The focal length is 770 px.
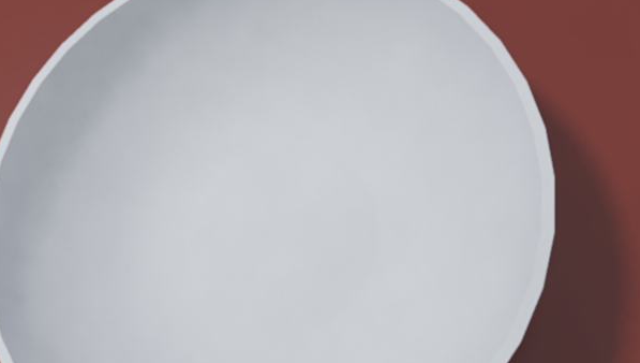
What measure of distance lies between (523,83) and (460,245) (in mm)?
50

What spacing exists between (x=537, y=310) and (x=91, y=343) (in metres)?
0.132

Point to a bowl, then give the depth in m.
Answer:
[270,209], 0.248 m

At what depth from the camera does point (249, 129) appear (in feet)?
0.848

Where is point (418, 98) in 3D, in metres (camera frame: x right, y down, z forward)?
(0.030, -0.026, 0.238)

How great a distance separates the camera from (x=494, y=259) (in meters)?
0.209

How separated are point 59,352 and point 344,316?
0.275ft

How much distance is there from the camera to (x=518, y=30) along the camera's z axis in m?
0.258

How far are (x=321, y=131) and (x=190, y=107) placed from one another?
1.78 inches

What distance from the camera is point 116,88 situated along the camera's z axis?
24.9cm

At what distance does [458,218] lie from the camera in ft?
0.742

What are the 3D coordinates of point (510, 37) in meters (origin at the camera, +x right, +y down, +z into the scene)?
(0.063, -0.048, 0.258)

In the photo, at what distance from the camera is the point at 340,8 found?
241 millimetres

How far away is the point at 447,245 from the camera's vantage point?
22.6cm

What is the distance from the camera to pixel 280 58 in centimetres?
25.4
